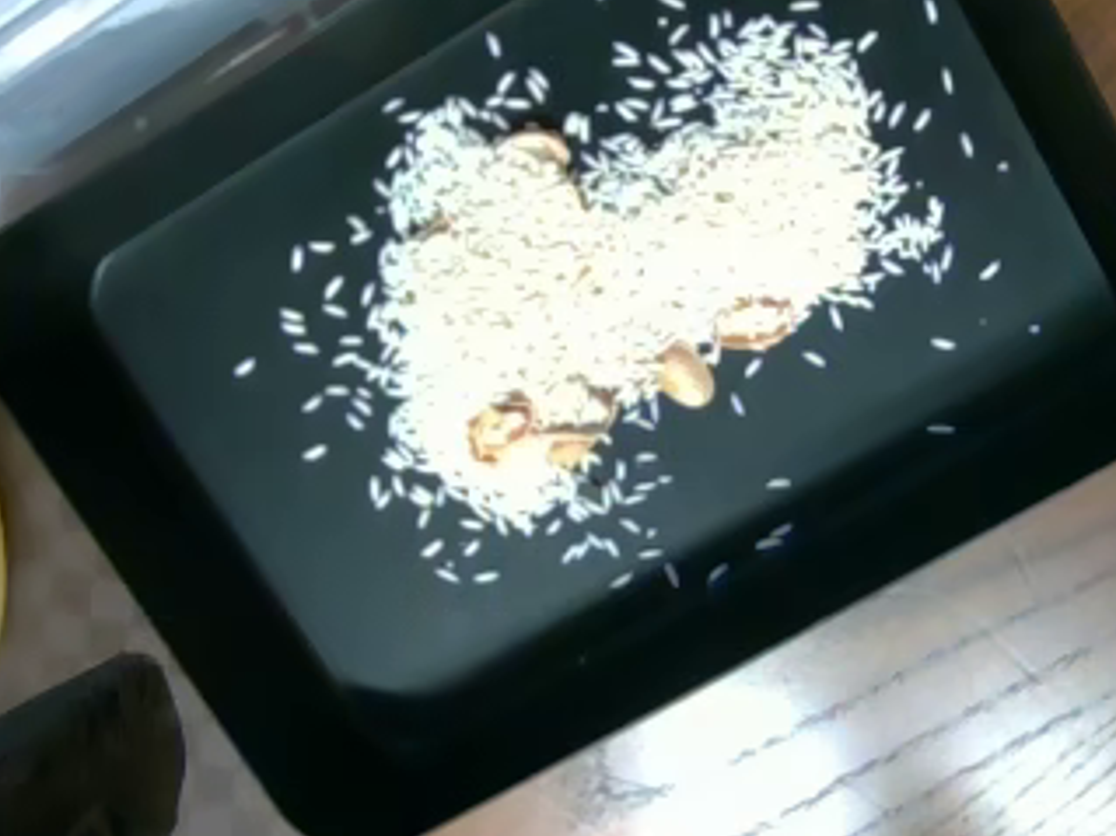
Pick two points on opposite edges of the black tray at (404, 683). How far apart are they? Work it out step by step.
Real size ~ 27.4 cm
Edge pixels: (117, 565), (1066, 32)
Size in pixels = sqrt((1066 - 117)**2 + (565 - 32)**2) = 1088 px
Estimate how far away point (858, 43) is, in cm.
29.9
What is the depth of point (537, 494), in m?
0.32
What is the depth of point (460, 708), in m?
0.33
